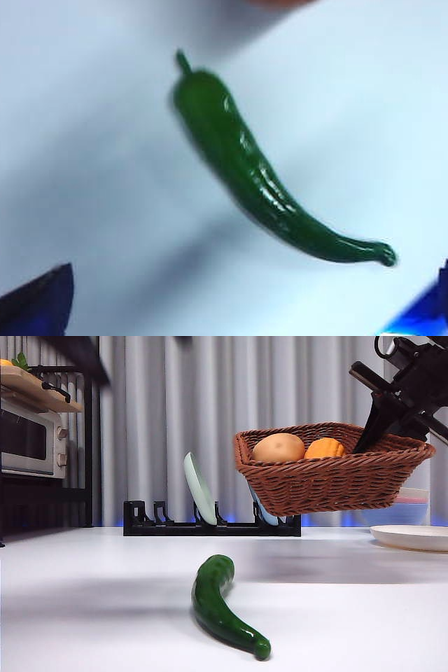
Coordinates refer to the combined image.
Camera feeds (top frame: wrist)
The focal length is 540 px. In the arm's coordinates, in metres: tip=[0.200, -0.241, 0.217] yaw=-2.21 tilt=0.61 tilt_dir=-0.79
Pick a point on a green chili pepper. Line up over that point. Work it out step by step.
Green chili pepper: pixel (262, 175)
Going straight down, the gripper lands at: (225, 304)
Error right in the picture ≈ 0.019 m
Error up in the picture ≈ 0.069 m
Picture right, in the arm's axes = (cos(yaw), sin(yaw)) = (cos(-2.21), sin(-2.21)) = (-0.597, -0.803)
Picture up, in the arm's axes = (-sin(yaw), cos(yaw)) = (0.803, -0.597)
Move = error right × picture right + error up × picture up = 0.019 × (-0.597, -0.803) + 0.069 × (0.803, -0.597) = (0.044, -0.056) m
Target = tip + move = (0.200, -0.241) + (0.044, -0.056) = (0.244, -0.297) m
Length of the move = √(0.044² + (-0.056)²) = 0.071 m
Lined up before moving (within 0.02 m)? 0.071 ≥ 0.02, so no
